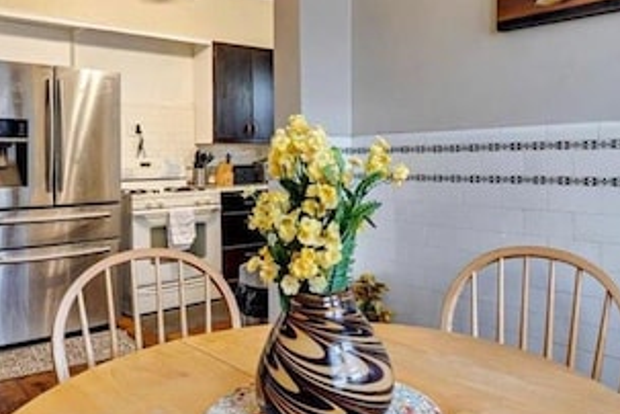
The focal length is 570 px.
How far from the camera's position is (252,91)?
4.93 meters

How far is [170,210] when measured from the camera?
4.12m

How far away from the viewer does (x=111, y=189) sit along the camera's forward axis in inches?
152

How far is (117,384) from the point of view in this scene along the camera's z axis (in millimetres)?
1104

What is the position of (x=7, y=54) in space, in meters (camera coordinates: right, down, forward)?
(-2.11, -1.08, 3.95)

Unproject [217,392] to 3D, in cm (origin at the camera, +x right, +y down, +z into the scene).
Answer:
(-16, 33, 107)

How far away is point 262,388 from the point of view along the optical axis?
36.2 inches

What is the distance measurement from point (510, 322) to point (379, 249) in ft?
1.90

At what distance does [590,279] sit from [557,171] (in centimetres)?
32

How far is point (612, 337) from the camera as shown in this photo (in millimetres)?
1588

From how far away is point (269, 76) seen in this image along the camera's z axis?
503cm

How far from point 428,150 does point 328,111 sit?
44 cm

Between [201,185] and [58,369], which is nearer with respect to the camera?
[58,369]

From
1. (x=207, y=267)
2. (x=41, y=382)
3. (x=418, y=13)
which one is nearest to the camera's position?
(x=207, y=267)

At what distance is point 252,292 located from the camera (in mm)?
3791

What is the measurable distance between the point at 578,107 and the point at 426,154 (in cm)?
57

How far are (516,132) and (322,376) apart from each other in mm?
1205

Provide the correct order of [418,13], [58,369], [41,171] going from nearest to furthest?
[58,369]
[418,13]
[41,171]

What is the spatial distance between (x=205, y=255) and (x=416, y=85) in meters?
2.77

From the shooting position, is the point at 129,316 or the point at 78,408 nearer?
the point at 78,408

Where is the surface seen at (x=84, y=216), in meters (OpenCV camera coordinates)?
(-1.45, 0.04, 3.74)

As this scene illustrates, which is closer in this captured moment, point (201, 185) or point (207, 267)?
point (207, 267)

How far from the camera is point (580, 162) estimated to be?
1612 millimetres
